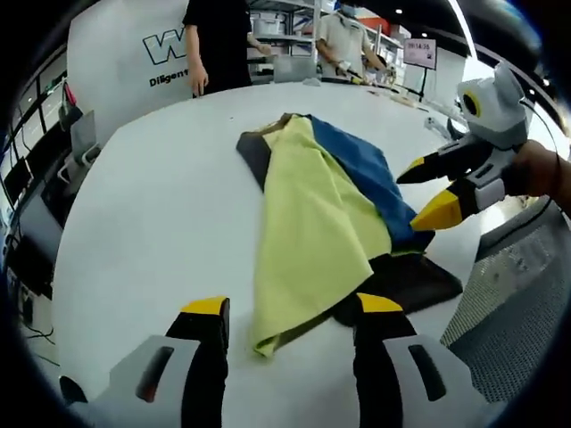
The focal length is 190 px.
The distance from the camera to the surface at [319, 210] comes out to 20.6 cm.
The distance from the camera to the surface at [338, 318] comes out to 13.3 cm.
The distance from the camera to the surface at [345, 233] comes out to 17.9 cm.
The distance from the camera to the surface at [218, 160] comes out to 29.5 cm.
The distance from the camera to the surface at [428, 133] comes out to 51.7 cm.
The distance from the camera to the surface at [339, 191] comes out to 23.4 cm.
